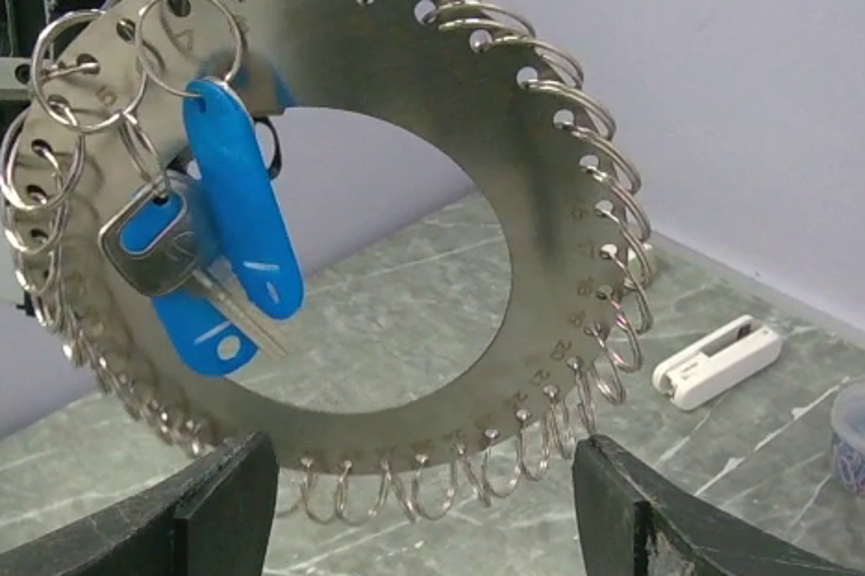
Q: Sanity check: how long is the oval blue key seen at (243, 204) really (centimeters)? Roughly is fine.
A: 5 cm.
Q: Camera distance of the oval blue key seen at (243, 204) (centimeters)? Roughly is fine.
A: 14 cm.
